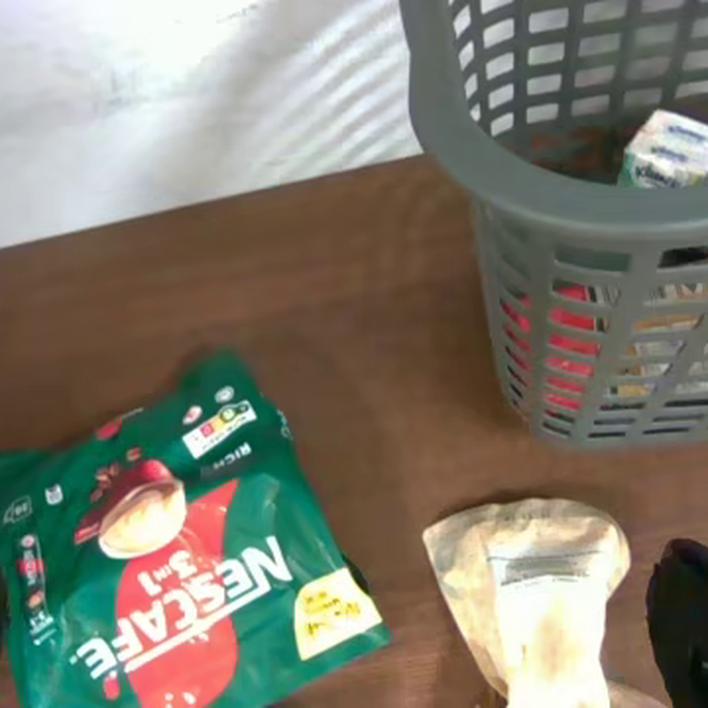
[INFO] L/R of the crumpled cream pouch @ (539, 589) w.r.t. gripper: Right.
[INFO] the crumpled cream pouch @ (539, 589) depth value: 341 mm.
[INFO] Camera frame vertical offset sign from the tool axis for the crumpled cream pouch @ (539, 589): Down.
